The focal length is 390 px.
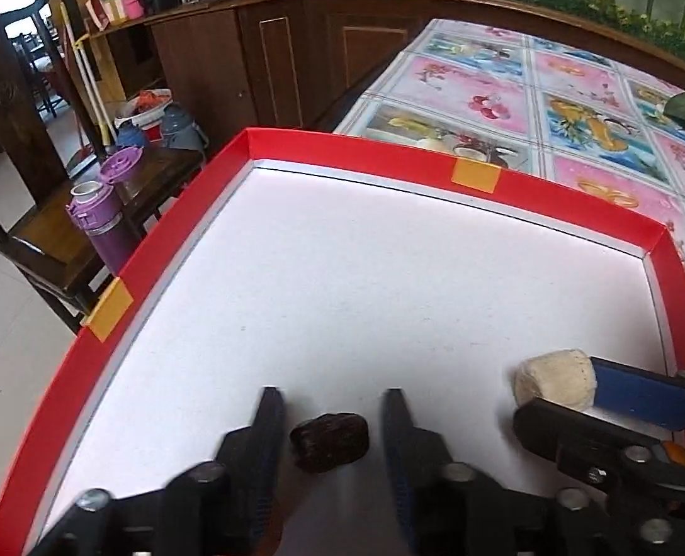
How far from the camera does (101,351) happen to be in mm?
135

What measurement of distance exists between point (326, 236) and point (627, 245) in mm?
179

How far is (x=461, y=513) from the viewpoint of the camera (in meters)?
0.07

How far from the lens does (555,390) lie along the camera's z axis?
0.12 meters

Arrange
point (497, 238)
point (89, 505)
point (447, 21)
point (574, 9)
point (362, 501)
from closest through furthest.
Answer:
point (89, 505)
point (362, 501)
point (497, 238)
point (447, 21)
point (574, 9)

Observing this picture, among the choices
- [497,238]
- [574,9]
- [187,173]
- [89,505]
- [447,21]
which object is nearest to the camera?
[89,505]

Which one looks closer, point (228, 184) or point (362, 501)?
point (362, 501)

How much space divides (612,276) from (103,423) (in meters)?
0.26

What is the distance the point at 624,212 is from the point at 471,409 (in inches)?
5.82

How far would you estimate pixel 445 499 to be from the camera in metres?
0.07

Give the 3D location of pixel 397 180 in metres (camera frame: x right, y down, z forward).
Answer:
(0.031, -0.056, 0.214)

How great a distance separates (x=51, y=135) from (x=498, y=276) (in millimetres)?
3466

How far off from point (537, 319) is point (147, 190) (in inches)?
29.71

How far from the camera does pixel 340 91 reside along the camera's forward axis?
1382mm

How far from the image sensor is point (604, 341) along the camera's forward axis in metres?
0.15

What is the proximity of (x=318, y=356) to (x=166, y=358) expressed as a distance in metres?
0.07

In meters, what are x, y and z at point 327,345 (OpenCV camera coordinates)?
(-0.006, 0.027, 0.153)

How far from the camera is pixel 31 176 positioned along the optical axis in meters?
0.69

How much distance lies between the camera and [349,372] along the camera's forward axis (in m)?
0.14

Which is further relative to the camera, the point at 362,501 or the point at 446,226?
the point at 446,226

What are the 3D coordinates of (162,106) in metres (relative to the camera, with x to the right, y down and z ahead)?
(-0.752, -0.734, 1.401)

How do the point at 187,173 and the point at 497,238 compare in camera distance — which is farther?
the point at 187,173

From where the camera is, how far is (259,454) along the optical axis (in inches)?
3.39
